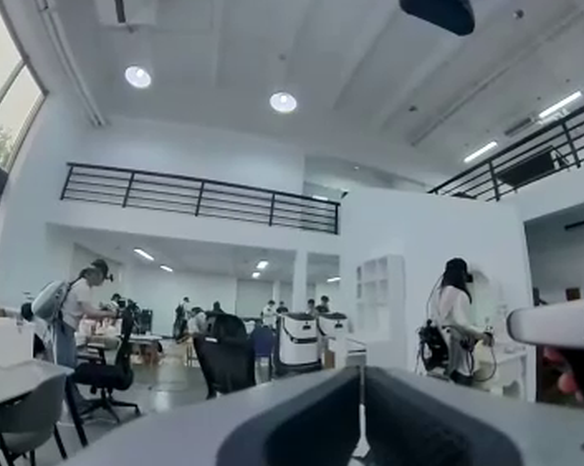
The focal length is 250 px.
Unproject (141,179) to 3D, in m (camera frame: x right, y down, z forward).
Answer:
(-2.929, -1.026, 4.725)

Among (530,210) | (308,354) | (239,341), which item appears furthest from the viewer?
(308,354)

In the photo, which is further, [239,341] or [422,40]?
[422,40]

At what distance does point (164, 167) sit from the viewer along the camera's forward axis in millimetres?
4929

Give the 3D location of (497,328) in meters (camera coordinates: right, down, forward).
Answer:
(1.647, 0.801, 1.510)

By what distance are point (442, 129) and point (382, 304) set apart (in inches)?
202.48

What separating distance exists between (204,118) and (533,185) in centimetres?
634.4

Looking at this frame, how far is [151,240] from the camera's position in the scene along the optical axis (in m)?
4.77

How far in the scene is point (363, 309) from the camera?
11.440ft

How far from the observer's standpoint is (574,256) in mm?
2028

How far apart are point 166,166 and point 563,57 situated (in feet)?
27.60

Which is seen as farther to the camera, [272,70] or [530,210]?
[272,70]

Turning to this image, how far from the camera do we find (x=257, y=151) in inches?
221.35

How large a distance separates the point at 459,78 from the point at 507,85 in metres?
1.18

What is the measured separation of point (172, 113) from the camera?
514.2cm

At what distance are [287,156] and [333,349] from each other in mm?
4327

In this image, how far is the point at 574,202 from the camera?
1.74 metres

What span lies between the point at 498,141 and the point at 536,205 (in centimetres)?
419.9

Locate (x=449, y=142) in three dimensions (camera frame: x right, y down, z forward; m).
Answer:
(4.170, -2.598, 5.753)

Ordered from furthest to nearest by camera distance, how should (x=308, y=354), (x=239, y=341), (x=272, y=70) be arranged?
1. (x=272, y=70)
2. (x=308, y=354)
3. (x=239, y=341)

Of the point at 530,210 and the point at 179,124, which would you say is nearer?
the point at 530,210

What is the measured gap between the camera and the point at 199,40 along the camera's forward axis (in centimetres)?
413.1

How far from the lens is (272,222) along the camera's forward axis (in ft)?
17.00
